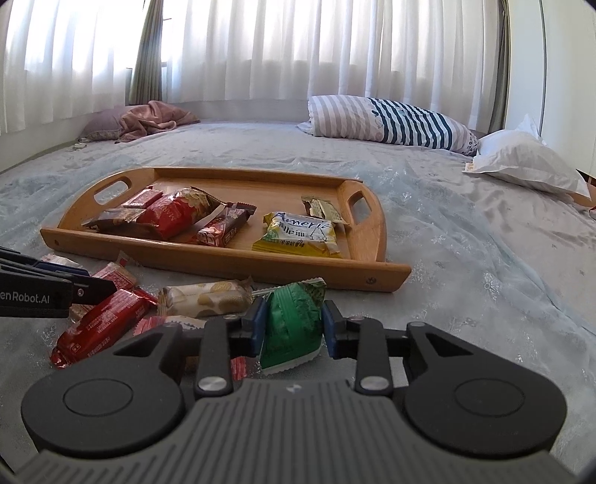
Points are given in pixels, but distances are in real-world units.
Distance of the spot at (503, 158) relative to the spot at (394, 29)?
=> approx. 115.1cm
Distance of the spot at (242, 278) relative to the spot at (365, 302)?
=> approx. 9.7cm
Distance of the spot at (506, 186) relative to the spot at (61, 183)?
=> approx. 113.8cm
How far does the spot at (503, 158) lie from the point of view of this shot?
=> approx. 70.4cm
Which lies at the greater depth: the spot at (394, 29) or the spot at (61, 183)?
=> the spot at (394, 29)
